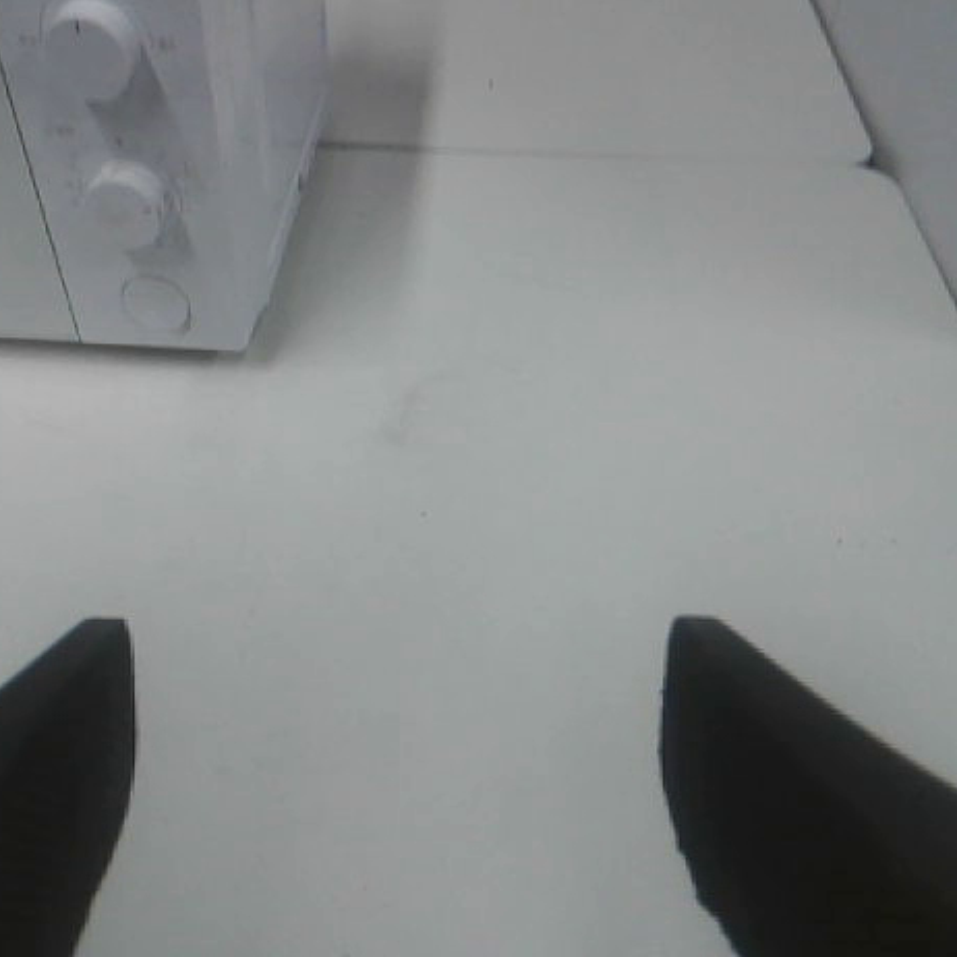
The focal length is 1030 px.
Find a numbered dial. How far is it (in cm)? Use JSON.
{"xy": [94, 40], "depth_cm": 42.2}
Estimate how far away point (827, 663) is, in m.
0.425
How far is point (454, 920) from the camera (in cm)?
35.5
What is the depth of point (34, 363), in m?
0.571
